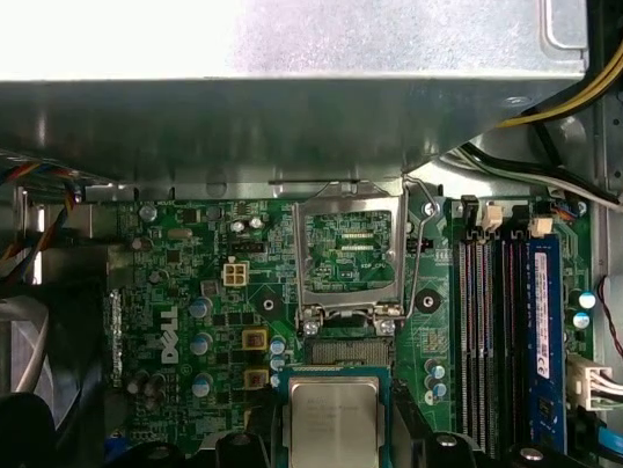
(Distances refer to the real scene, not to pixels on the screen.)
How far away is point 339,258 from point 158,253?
0.085m

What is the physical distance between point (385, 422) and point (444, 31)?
118mm

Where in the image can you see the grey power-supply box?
[261,46]

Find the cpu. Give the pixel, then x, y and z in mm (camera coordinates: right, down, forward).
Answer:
(335, 422), at (8, 61, 149)

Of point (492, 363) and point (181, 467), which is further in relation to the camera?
point (492, 363)

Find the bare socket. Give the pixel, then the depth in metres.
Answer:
(350,348), 0.215 metres

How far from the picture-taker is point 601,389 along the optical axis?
192mm

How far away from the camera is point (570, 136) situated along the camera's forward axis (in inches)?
9.08

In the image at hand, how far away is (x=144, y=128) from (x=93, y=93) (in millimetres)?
27

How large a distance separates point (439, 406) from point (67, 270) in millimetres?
175

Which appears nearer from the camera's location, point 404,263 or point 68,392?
point 68,392

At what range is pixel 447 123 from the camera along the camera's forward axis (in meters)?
0.108

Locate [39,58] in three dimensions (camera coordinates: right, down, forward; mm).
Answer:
(-44, -29, 73)

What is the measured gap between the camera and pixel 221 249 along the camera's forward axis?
21.5 centimetres

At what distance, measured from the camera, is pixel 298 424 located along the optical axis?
0.150 metres

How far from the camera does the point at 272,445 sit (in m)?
0.120

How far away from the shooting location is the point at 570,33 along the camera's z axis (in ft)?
0.247

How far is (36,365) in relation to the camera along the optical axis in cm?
14.1

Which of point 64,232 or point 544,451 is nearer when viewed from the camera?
point 544,451

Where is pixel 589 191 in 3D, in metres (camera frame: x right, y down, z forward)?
(0.129, -0.020, 0.210)
